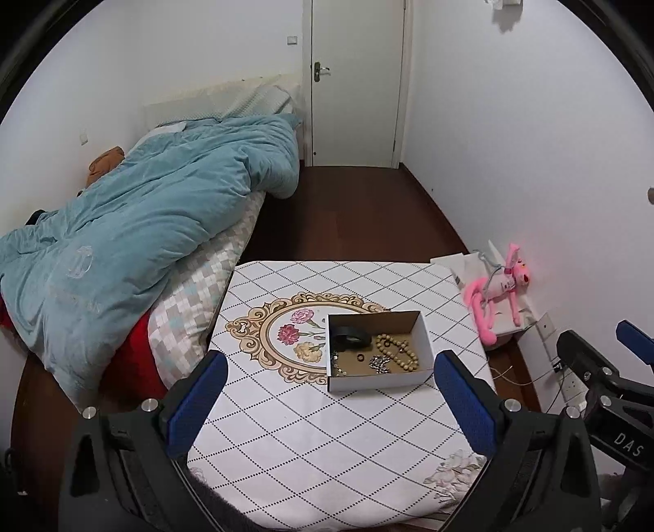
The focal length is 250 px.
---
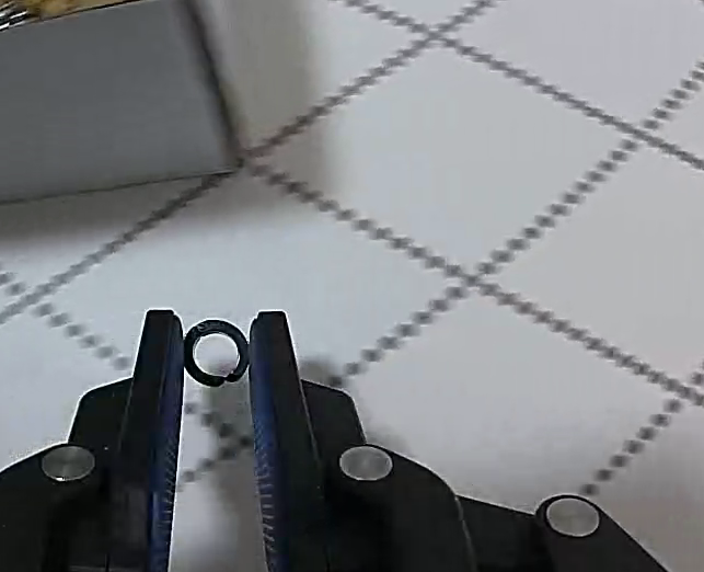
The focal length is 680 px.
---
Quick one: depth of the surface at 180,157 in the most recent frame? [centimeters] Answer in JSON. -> {"result_cm": 14.9}
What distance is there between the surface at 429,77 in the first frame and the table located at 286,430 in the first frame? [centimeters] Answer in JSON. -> {"result_cm": 211.6}
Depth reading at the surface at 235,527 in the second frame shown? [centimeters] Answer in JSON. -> {"result_cm": 14.1}
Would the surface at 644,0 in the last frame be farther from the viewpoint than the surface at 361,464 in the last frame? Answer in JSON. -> {"result": true}
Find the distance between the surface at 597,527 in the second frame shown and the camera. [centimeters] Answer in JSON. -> {"result_cm": 7.0}
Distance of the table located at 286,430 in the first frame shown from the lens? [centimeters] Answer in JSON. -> {"result_cm": 34.6}
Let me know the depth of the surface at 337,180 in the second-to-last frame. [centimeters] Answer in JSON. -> {"result_cm": 201.8}
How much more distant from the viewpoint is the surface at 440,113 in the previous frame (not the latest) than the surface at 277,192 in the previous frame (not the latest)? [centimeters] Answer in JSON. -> {"result_cm": 21.6}
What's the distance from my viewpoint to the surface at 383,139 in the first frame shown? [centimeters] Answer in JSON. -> {"result_cm": 205.6}
